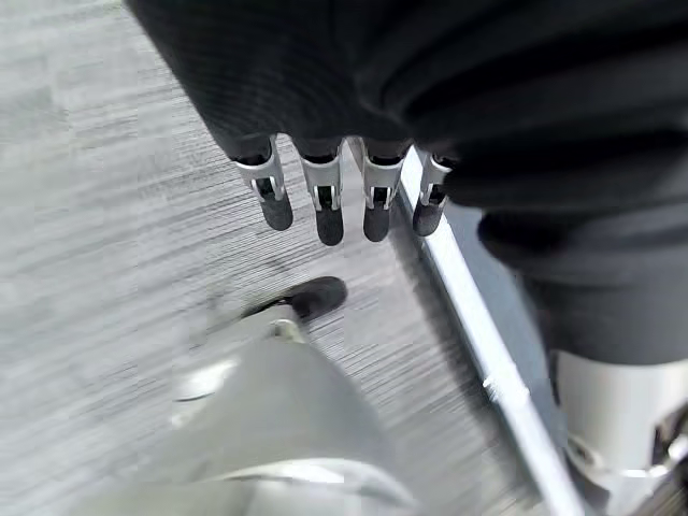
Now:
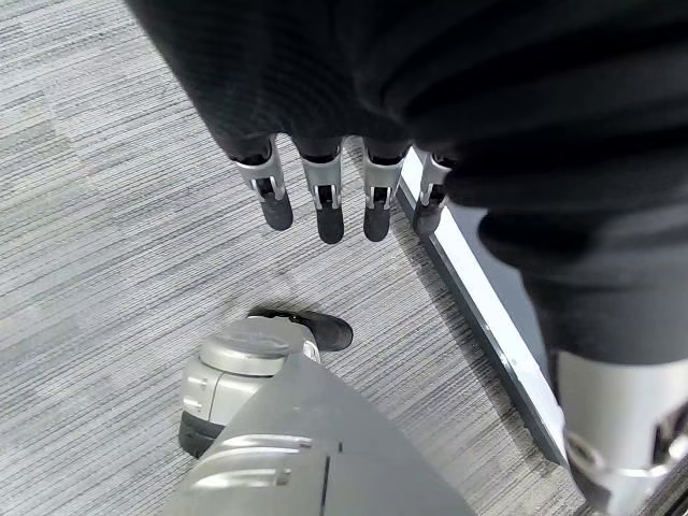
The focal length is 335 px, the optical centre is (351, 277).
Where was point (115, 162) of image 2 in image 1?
[111, 140]
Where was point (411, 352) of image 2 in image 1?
[398, 369]
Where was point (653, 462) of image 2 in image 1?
on the gripper
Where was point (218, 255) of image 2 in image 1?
[207, 249]
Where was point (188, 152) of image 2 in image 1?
[188, 138]
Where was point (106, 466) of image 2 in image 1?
[67, 458]
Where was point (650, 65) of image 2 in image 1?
on the gripper
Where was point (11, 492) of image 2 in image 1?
out of view
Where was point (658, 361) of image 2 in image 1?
on the gripper
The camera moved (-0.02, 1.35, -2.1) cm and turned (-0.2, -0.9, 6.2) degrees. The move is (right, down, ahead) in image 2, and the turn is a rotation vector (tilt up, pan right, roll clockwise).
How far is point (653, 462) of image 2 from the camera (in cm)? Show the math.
Match in image 1: it moves with the camera, so can't triangulate
Estimated depth ~ 7.2 cm
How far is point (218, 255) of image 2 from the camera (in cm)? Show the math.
Match in image 1: (207, 249)
Lens distortion: small
Corrected for the turn = (207, 249) rotated by (0.2, 0.9, -6.2) degrees = (211, 263)
Shift in y = 263 - 255 = 8 px, too small to triangulate
Estimated depth ~ 52.0 cm
